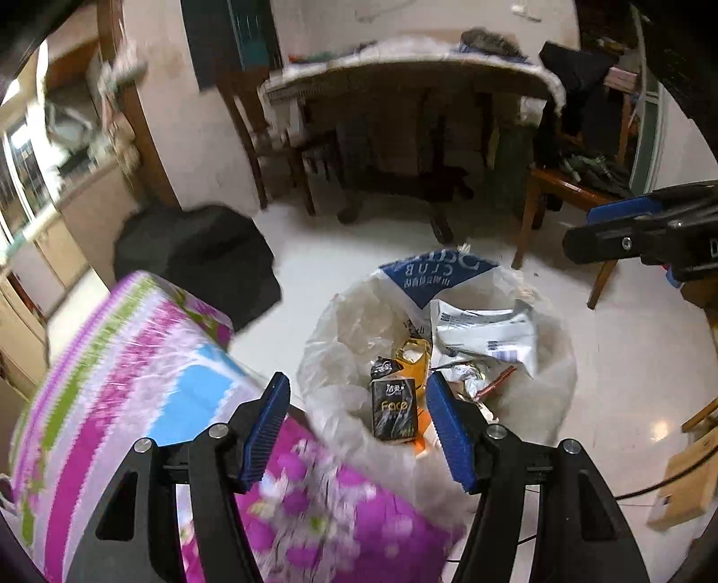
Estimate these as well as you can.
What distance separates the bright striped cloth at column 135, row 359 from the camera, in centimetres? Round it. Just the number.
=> 23
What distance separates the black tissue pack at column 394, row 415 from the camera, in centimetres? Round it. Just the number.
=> 26
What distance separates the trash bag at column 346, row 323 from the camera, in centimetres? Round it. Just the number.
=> 29
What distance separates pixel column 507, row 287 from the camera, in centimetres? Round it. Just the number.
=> 26
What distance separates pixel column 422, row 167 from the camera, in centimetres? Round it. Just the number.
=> 106
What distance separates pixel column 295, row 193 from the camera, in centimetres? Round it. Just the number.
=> 172
